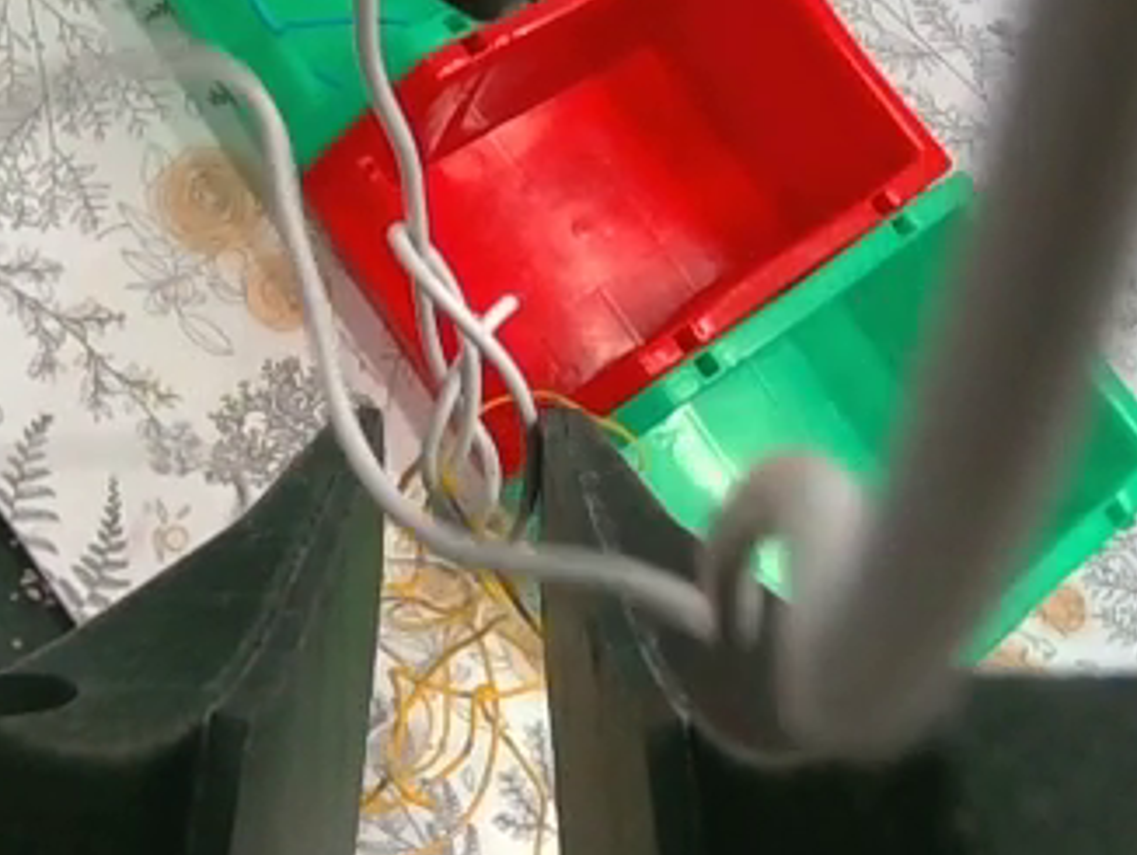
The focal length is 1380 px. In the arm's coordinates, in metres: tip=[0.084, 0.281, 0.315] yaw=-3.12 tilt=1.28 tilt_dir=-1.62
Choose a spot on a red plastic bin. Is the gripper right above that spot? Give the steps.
Red plastic bin: at (667, 141)
Spot straight below the gripper: (245, 696)
Offset right in the image ≈ 0.145 m
Offset up in the image ≈ 0.206 m
Image right, in the arm's axes = (cos(yaw), sin(yaw)) = (cos(-3.12), sin(-3.12)) = (-1.000, -0.022)
Image up, in the arm's axes = (-sin(yaw), cos(yaw)) = (0.022, -1.000)
Move = offset right × image right + offset up × image up = 0.145 × (-1.000, -0.022) + 0.206 × (0.022, -1.000) = (-0.140, -0.209) m
New position = tip + move = (0.084, 0.281) + (-0.140, -0.209) = (-0.056, 0.072) m
Length of the move = √((-0.140)² + (-0.209)²) = 0.252 m
Lined up (within 0.02 m)? 0.252 ≥ 0.02, so no
